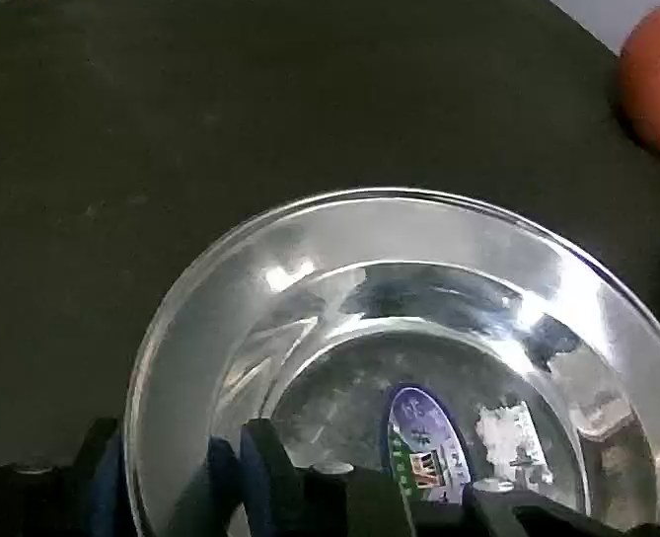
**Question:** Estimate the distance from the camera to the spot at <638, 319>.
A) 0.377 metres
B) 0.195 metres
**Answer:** B

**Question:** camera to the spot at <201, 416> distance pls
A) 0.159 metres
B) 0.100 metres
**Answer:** A

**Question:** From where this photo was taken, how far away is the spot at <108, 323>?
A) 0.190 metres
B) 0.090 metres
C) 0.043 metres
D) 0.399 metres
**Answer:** A

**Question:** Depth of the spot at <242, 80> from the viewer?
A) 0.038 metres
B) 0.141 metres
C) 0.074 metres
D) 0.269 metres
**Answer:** D

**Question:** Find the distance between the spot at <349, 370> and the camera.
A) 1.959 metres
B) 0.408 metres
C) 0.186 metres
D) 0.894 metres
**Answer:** C

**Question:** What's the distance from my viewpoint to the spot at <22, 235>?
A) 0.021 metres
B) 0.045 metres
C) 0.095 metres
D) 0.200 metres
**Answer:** D

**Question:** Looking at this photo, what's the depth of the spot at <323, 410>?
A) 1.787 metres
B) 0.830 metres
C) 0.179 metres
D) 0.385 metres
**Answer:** C

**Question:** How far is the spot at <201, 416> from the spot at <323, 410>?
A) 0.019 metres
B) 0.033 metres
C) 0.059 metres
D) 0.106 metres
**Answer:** B

